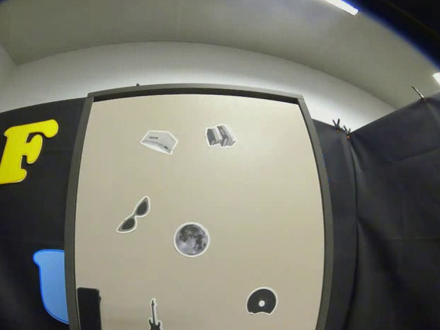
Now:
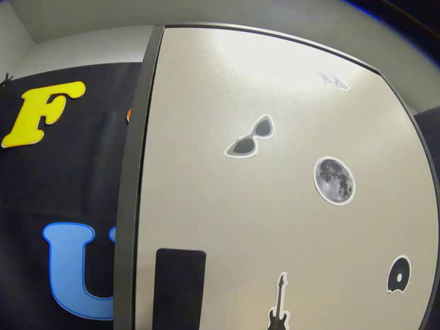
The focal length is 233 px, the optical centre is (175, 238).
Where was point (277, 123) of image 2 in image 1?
[152, 202]
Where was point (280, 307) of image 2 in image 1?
[154, 318]
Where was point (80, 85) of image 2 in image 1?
[53, 124]
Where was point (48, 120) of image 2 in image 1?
[29, 159]
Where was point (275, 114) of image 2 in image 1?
[152, 194]
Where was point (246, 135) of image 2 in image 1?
[130, 216]
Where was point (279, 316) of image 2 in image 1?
[155, 323]
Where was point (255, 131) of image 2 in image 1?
[136, 212]
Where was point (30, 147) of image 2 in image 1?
[17, 185]
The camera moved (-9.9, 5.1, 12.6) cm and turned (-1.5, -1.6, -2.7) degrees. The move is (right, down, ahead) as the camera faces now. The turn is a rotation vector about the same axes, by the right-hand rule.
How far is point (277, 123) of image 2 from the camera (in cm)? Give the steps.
Match in image 1: (152, 202)
Lens distortion: too large to triangulate
Depth ≈ 15.5 cm
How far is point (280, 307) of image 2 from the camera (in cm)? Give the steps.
Match in image 1: (154, 318)
Lens distortion: too large to triangulate
Depth ≈ 15.2 cm
